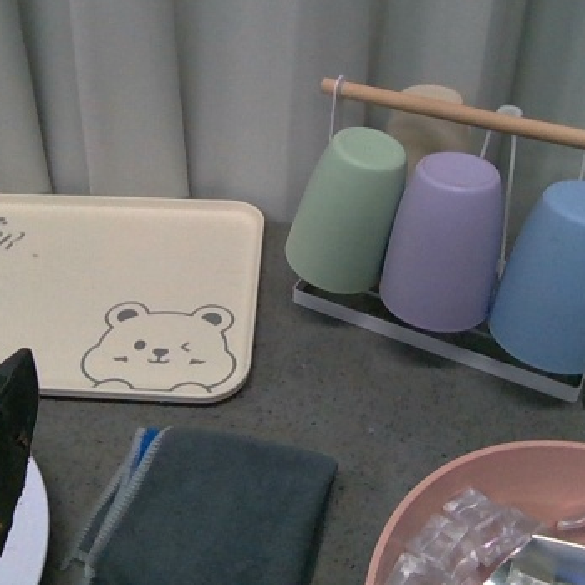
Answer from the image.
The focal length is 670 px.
1. Which of the cup rack at [497, 119] or the pink bowl at [442, 512] is nearest the gripper's fingertips?
The pink bowl.
